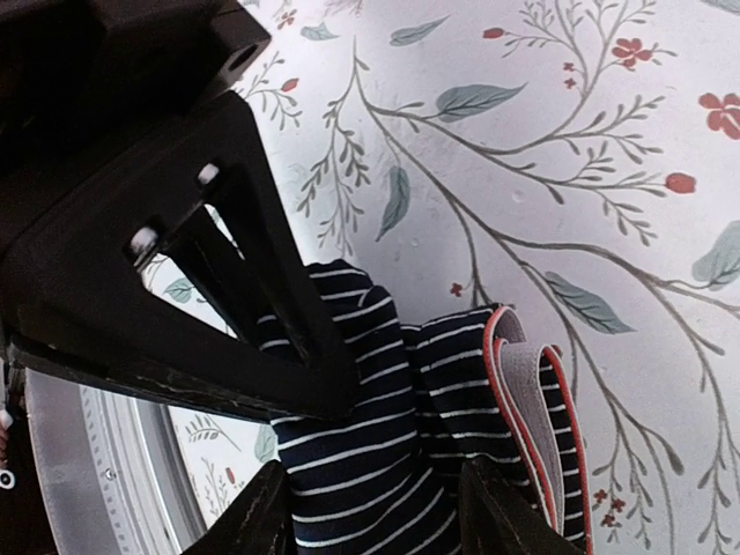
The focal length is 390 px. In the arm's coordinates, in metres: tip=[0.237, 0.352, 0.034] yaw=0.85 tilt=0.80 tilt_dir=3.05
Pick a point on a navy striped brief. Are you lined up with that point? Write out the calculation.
Navy striped brief: pixel (383, 461)
Spot straight below the gripper: (376, 475)
Offset right in the image ≈ 0.005 m
Offset up in the image ≈ 0.006 m
Image right, in the arm's axes = (cos(yaw), sin(yaw)) = (cos(0.85), sin(0.85)) = (0.660, 0.751)
Image up, in the arm's axes = (-sin(yaw), cos(yaw)) = (-0.751, 0.660)
Move = offset right * image right + offset up * image up = 0.005 * (0.660, 0.751) + 0.006 * (-0.751, 0.660) = (-0.001, 0.008) m
New position = tip + move = (0.237, 0.352) + (-0.001, 0.008) = (0.236, 0.360) m
Distance to move = sqrt((-0.001)^2 + 0.008^2) = 0.008 m
Lined up (within 0.02 m)? 0.008 < 0.02, so yes
